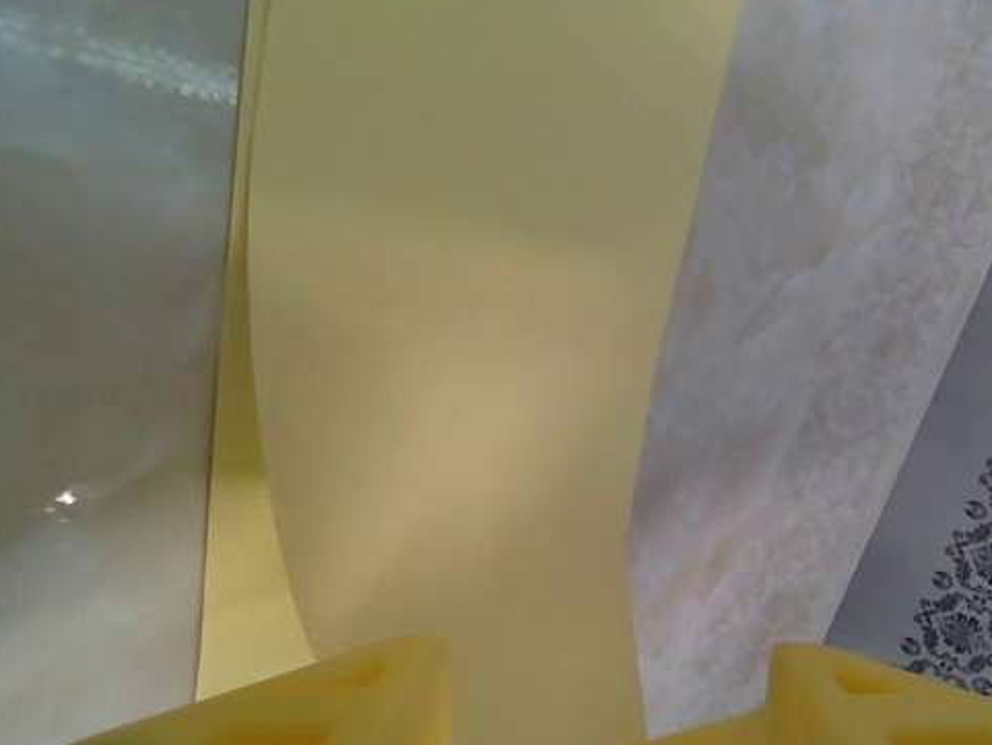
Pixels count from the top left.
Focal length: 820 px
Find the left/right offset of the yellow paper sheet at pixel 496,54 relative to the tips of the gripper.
left by 0.016 meters
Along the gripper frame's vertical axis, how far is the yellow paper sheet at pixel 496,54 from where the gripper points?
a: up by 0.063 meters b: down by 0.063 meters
a
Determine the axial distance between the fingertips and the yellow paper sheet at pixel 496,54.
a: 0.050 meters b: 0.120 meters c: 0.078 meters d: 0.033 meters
a
